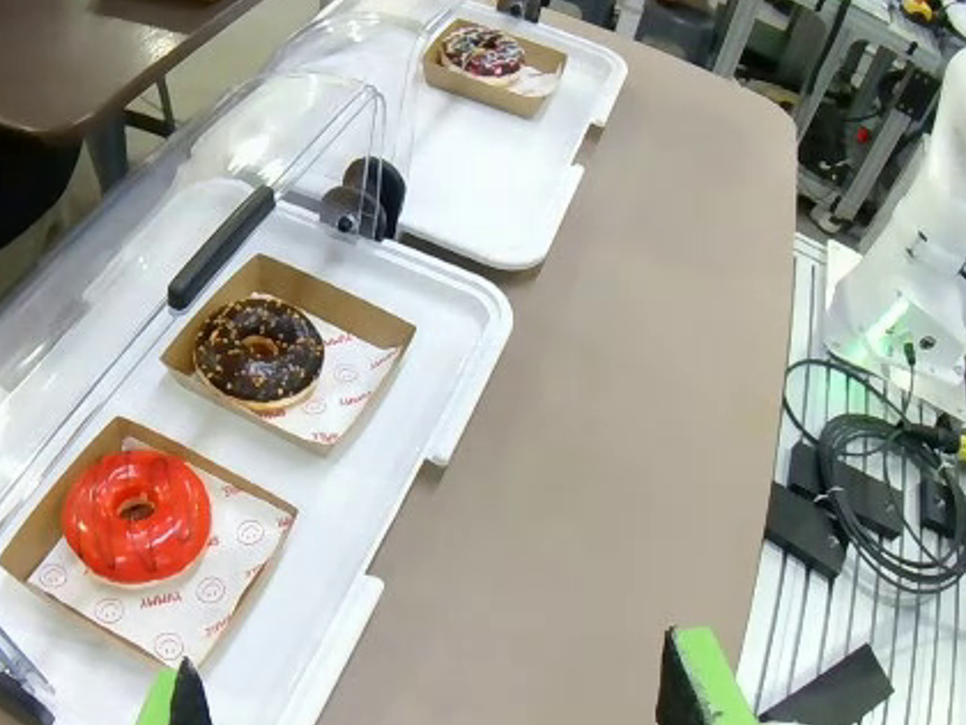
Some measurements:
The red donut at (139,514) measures 8.9 centimetres across.
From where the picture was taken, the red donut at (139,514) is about 50.6 centimetres away.
